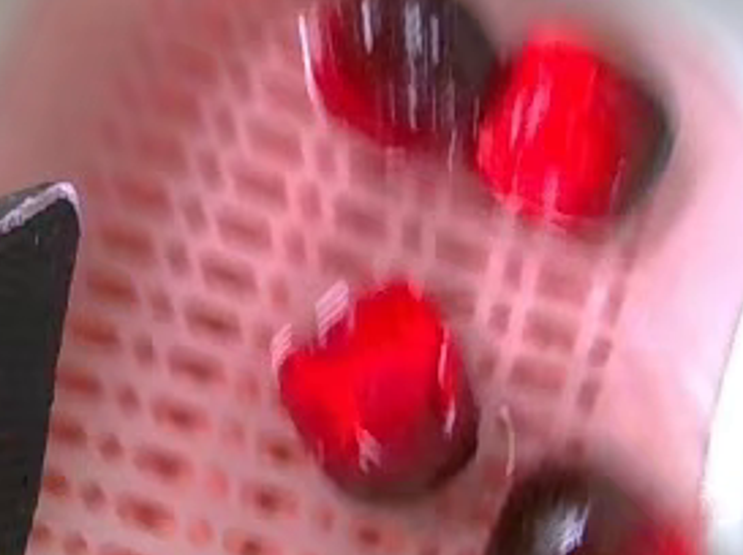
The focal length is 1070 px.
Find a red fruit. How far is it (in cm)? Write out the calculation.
Pixel: (376, 393)
Edges: (329, 294), (426, 489)
Size in pixels = sqrt((426 - 329)^2 + (489 - 294)^2) = 218 px
Physical size: about 3.4 cm
Distance = focal length * physical size / size in pixels = 1070 * 3.4 / 218 = 16.7 cm
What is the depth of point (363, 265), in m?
0.176
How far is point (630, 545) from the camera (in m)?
0.168
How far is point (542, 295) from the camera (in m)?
0.178
